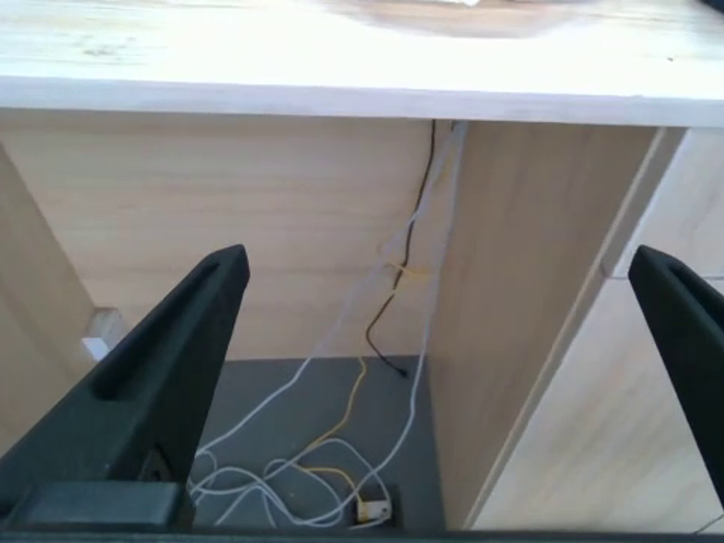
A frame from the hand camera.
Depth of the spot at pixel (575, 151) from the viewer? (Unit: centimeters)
41.6cm
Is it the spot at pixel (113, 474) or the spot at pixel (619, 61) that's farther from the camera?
the spot at pixel (619, 61)
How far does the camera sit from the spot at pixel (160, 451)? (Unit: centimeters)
8.5cm
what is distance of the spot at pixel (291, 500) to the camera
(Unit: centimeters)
104.7cm
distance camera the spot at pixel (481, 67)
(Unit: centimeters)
24.7cm
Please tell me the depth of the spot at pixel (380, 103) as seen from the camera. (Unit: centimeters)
23.5cm
